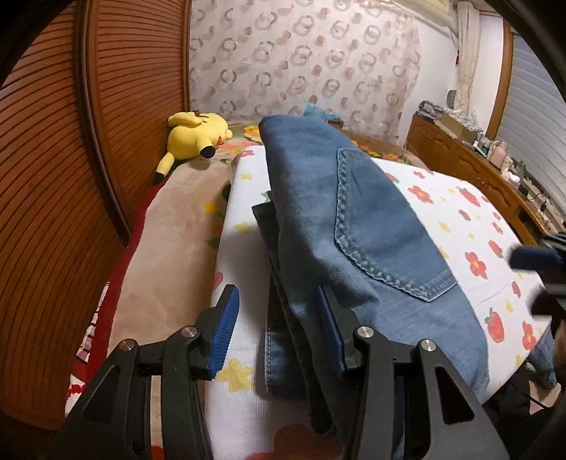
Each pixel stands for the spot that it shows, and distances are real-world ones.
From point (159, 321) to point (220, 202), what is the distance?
13.71 inches

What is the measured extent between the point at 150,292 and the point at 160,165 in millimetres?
551

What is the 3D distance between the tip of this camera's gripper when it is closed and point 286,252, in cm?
2.7

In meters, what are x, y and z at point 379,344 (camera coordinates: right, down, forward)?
(0.037, 0.039, 0.067)

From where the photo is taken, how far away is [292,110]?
70.60 inches

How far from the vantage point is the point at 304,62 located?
147.5cm

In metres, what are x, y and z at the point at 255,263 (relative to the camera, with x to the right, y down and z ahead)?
(-0.019, 0.023, 0.194)

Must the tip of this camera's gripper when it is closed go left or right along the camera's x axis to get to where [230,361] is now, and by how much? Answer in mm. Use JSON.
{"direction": "left", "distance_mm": 32}

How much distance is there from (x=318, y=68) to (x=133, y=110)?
5.616 feet

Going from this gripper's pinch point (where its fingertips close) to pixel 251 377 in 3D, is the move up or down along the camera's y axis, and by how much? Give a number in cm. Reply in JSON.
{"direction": "down", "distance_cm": 5.9}

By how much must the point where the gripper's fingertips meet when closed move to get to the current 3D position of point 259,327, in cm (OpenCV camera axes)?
(-1.3, 3.2, 2.2)

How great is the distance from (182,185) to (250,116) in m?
1.539

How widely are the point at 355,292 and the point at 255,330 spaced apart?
0.080 m

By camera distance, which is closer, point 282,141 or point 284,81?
point 282,141

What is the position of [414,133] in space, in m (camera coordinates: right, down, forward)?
(1.441, -1.091, 1.795)

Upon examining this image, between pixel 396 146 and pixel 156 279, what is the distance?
5.677 feet

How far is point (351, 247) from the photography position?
0.128m

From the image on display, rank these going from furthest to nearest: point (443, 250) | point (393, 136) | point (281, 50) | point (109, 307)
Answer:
1. point (393, 136)
2. point (281, 50)
3. point (109, 307)
4. point (443, 250)

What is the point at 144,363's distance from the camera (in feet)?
0.198

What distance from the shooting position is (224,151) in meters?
0.843

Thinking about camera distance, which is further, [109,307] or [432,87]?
[432,87]

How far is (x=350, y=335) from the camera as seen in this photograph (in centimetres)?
7.5

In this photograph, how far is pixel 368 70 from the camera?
1.471 metres

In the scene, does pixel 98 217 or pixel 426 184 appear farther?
pixel 98 217

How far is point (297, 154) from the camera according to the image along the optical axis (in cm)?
15.4

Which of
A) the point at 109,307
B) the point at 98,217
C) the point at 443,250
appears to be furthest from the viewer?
the point at 98,217

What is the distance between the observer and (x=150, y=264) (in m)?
0.442
